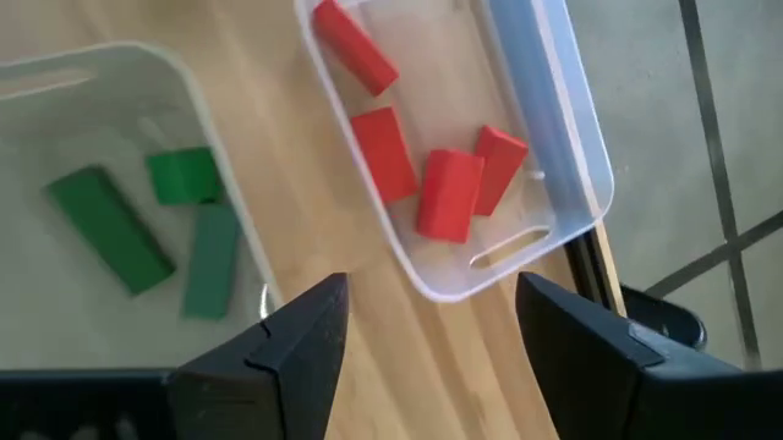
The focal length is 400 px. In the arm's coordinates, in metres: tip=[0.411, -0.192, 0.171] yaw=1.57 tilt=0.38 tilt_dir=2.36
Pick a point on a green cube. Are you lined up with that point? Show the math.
Green cube: at (184, 169)
Spot straight below the gripper: (346, 225)
Error right in the image ~ -0.097 m
Error up in the image ~ 0.037 m
Image right, in the arm's axes = (cos(yaw), sin(yaw)) = (cos(1.57), sin(1.57)) = (0.001, 1.000)
Image up, in the arm's axes = (-sin(yaw), cos(yaw)) = (-1.000, 0.001)
Move = error right * image right + error up * image up = -0.097 * (0.001, 1.000) + 0.037 * (-1.000, 0.001) = (-0.037, -0.097) m
New position = tip + move = (0.411, -0.192) + (-0.037, -0.097) = (0.374, -0.289) m
Length of the move = sqrt((-0.037)**2 + (-0.097)**2) = 0.104 m
Lined up (within 0.02 m)? 0.104 >= 0.02, so no
